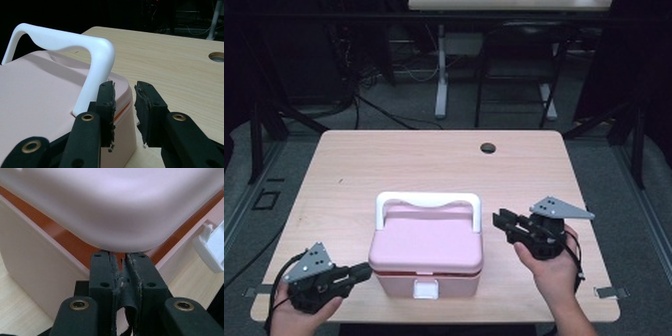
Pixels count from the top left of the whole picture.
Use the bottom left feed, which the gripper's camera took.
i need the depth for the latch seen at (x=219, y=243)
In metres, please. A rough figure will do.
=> Its depth is about 0.18 m.
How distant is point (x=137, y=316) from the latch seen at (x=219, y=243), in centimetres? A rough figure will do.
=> ~12 cm
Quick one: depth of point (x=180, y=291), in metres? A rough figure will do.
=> The camera is 0.27 m from point (x=180, y=291).
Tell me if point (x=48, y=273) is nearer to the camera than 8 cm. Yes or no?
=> No
